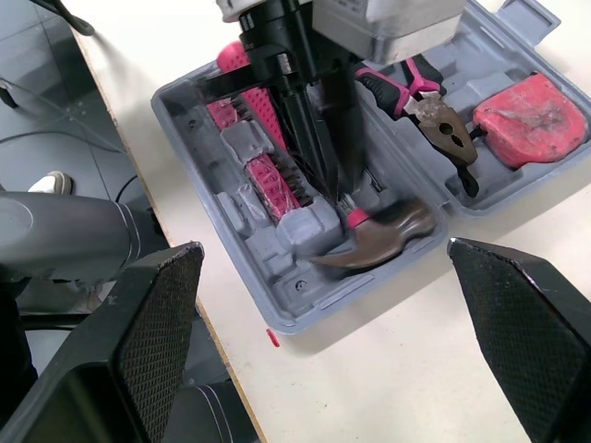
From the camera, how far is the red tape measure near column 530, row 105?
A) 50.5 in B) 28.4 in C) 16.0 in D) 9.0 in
D)
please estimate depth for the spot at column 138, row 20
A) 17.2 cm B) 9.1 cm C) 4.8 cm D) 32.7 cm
D)
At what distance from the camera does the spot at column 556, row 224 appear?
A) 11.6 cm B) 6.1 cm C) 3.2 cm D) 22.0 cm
D)
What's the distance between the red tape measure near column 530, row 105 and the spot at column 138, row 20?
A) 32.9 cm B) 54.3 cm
A)
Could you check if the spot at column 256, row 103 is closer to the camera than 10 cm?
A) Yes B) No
B)
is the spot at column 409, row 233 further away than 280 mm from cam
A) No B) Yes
A)
